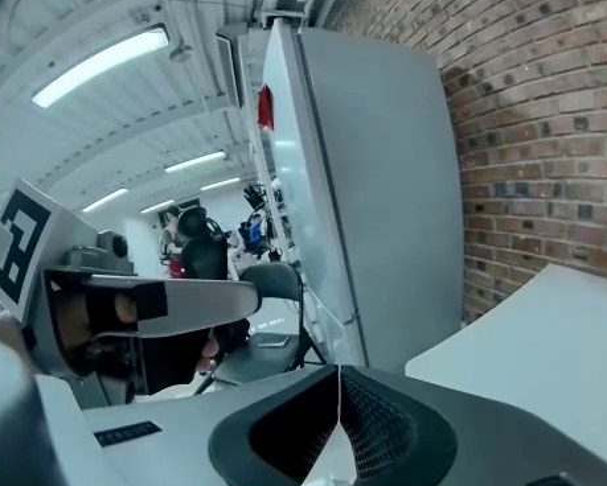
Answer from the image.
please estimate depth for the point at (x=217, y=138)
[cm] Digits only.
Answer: 347.7
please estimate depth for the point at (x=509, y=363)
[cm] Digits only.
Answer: 16.7
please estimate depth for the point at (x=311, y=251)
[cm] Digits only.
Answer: 64.8
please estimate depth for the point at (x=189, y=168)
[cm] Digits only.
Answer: 376.3
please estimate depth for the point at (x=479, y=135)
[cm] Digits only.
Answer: 49.3
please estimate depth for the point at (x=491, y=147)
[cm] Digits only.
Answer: 46.2
